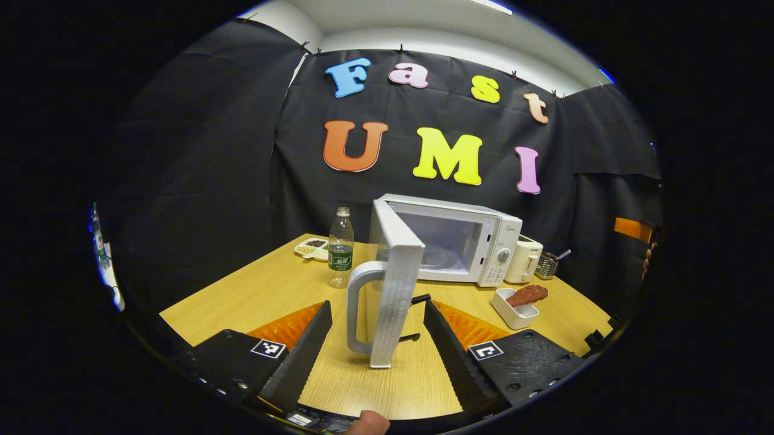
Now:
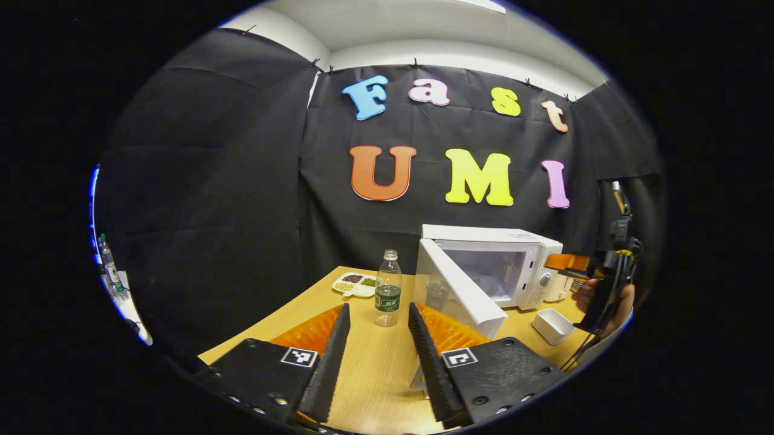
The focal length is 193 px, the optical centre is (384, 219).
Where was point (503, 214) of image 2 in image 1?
[470, 193]
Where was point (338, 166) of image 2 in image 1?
[312, 138]
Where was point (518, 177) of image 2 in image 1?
[489, 159]
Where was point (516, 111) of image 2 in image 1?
[495, 98]
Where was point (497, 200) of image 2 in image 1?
[464, 178]
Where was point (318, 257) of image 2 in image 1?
[286, 223]
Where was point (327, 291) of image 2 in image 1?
[289, 254]
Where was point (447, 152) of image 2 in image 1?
[419, 130]
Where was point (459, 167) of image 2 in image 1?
[429, 144]
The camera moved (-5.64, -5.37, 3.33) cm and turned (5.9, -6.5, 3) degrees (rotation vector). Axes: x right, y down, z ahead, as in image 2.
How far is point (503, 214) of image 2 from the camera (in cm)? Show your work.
Match in image 1: (470, 193)
Lens distortion: too large to triangulate
Depth by eye ≈ 78.0 cm
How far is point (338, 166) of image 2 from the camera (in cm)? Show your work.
Match in image 1: (312, 138)
Lens distortion: too large to triangulate
Depth by eye ≈ 83.6 cm
